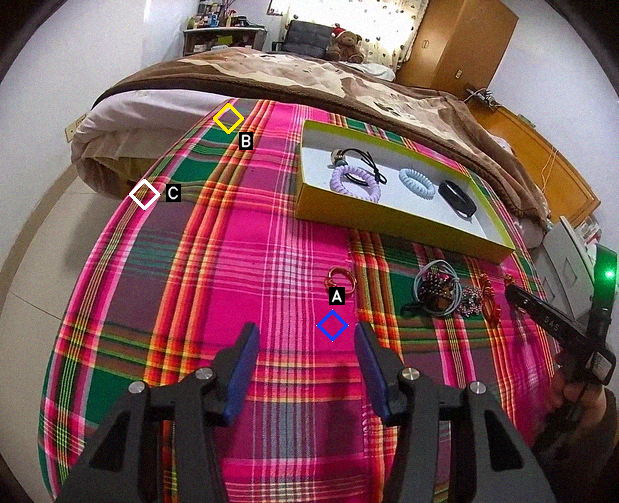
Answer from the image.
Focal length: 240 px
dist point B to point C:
185 mm
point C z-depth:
164 mm
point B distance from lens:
273 mm
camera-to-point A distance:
146 mm
